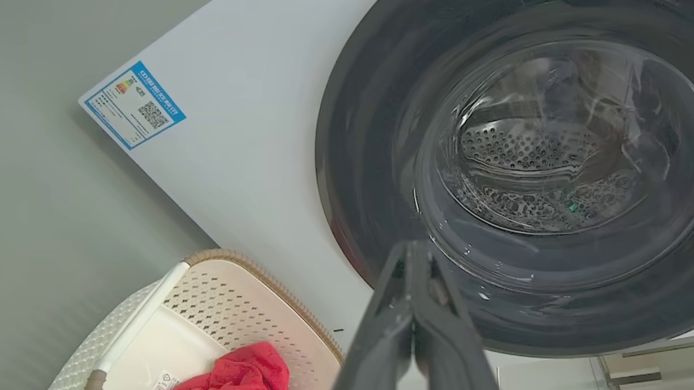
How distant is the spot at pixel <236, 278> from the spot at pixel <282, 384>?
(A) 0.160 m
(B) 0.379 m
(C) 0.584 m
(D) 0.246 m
A
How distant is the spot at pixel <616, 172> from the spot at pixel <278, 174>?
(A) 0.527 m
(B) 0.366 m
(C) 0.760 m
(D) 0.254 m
B
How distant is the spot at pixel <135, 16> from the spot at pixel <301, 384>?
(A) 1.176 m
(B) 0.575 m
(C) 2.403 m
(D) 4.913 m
B
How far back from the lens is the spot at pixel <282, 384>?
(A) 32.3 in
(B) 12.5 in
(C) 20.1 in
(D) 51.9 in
C
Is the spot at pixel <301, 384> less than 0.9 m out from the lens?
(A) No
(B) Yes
B
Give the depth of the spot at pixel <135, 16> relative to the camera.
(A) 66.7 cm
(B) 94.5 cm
A
